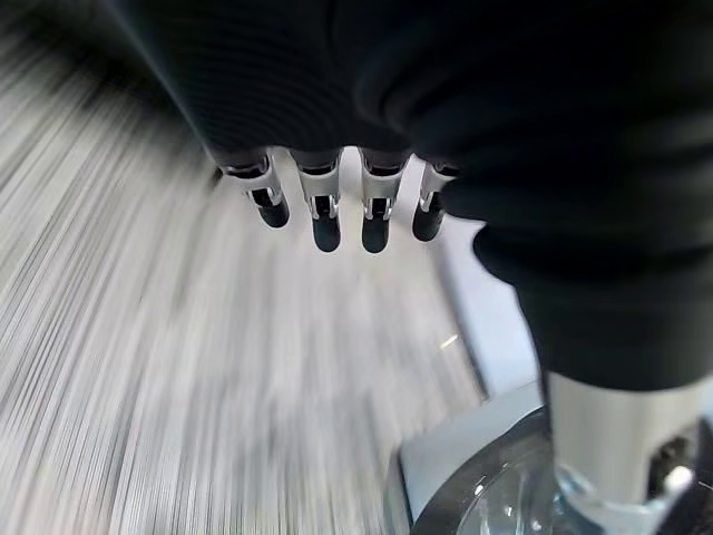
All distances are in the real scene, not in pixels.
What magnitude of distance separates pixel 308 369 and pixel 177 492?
33.6 cm

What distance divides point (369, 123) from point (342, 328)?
2.930 feet

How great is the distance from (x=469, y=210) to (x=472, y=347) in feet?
4.23

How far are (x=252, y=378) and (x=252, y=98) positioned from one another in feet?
2.35

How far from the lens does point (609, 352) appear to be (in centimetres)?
6.4

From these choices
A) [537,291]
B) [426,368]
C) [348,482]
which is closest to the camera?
[537,291]

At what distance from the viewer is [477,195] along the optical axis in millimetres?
65

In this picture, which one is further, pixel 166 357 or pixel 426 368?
pixel 426 368

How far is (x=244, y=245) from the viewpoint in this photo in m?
0.87

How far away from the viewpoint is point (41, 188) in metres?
0.62

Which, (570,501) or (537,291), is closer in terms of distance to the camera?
(537,291)

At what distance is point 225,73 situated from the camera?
6.2 centimetres

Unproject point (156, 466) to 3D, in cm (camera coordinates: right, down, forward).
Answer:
(-32.7, 27.9, 55.0)

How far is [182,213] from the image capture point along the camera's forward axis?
0.80 m

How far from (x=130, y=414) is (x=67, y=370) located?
0.377 feet

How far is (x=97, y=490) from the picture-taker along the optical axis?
1.621ft

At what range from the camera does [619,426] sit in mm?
71

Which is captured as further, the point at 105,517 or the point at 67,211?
the point at 67,211

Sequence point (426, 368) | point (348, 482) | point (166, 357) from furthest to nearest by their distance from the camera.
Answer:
1. point (426, 368)
2. point (348, 482)
3. point (166, 357)

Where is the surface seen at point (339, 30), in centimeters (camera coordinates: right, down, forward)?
(-0.4, -4.0, 5.3)

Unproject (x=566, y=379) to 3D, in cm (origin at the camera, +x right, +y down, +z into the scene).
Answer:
(4.2, 1.9, 7.3)

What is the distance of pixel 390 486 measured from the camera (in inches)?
30.97

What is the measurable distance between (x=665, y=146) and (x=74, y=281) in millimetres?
767
